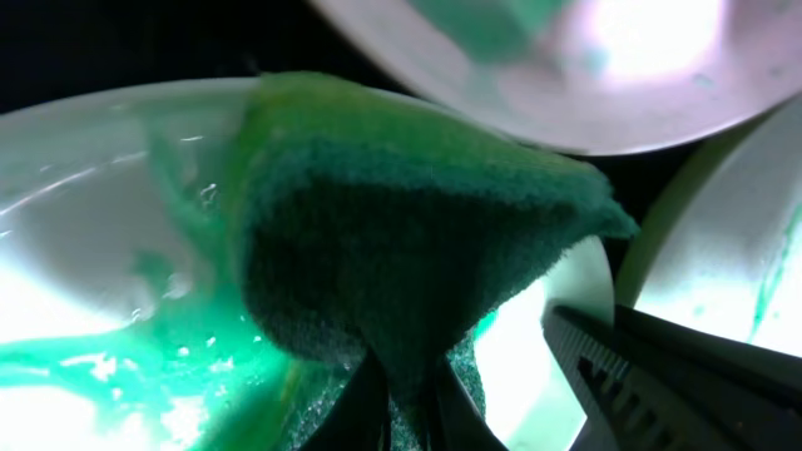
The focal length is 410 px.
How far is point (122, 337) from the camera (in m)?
0.090
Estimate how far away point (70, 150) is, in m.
0.070
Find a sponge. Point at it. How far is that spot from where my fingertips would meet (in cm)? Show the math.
Where the fingertips would meet: pixel (399, 370), depth ≈ 9.5 cm
Sponge: pixel (402, 217), depth ≈ 9.1 cm
Forward = object depth - fingertip depth = 9.1 - 9.5 = -0.4 cm
Right of the fingertips ≈ 0.1 cm
Down from the fingertips ≈ -3.6 cm
Straight-line distance = √(forward² + right² + down²) = √((-0.4)² + 0.1² + (-3.6)²) = 3.6 cm
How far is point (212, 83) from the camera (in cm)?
7.3
